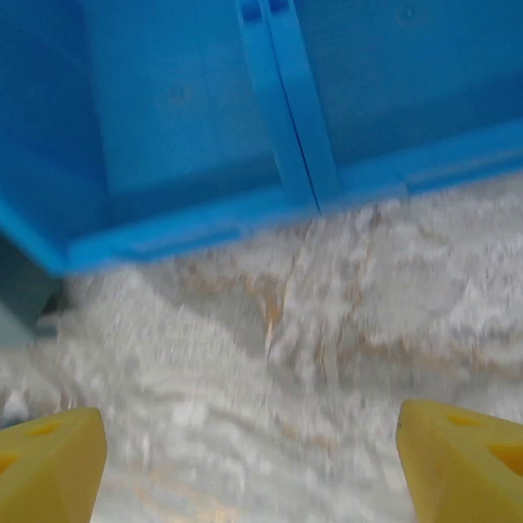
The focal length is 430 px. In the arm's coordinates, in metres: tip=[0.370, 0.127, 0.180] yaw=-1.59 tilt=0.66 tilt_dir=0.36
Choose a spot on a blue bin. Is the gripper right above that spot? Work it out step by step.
Blue bin: at (124, 130)
Going straight down, the gripper lands at: (327, 364)
Gap right in the picture: about -0.130 m
Gap up in the picture: about 0.160 m
Picture right, in the arm's axes = (cos(yaw), sin(yaw)) = (cos(-1.59), sin(-1.59)) = (-0.019, -1.000)
Picture up, in the arm's axes = (-sin(yaw), cos(yaw)) = (1.000, -0.019)
Move = gap right * picture right + gap up * picture up = -0.130 * (-0.019, -1.000) + 0.160 * (1.000, -0.019) = (0.162, 0.127) m
New position = tip + move = (0.370, 0.127) + (0.162, 0.127) = (0.532, 0.254) m
Distance to move = sqrt(0.162^2 + 0.127^2) = 0.206 m
Lined up (within 0.02 m)? 0.206 >= 0.02, so no
